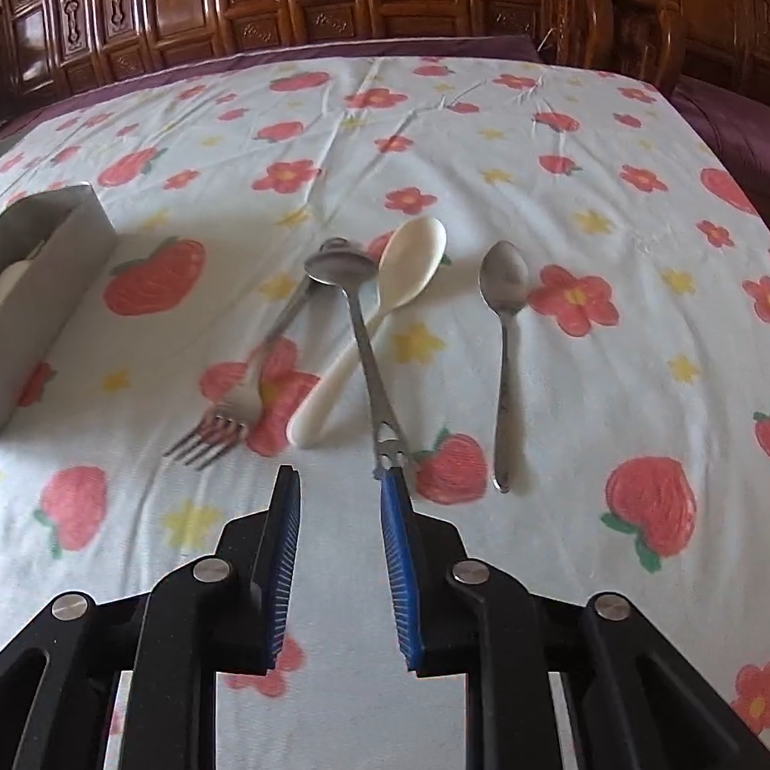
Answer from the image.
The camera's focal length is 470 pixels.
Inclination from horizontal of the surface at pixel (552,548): 0 degrees
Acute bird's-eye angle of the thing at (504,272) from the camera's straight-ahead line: 13 degrees
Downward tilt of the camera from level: 55 degrees
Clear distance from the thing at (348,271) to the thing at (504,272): 3.8 centimetres
